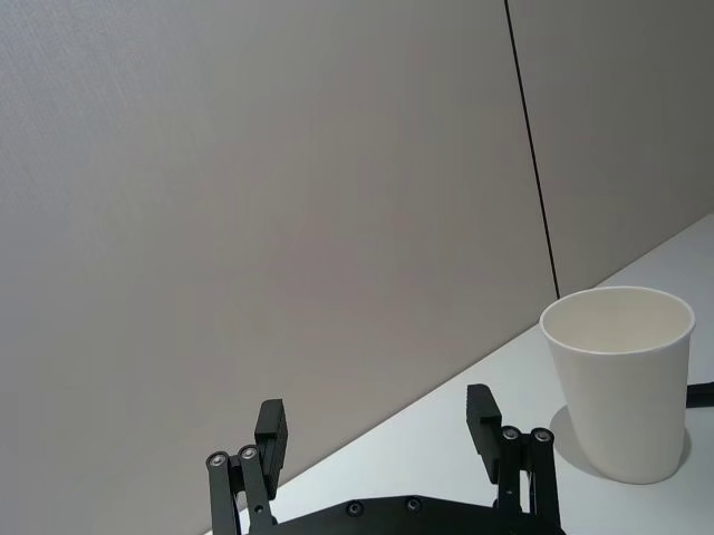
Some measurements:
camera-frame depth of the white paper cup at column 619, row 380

25 cm

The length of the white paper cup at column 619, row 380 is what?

13 cm

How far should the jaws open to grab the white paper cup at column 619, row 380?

7 cm

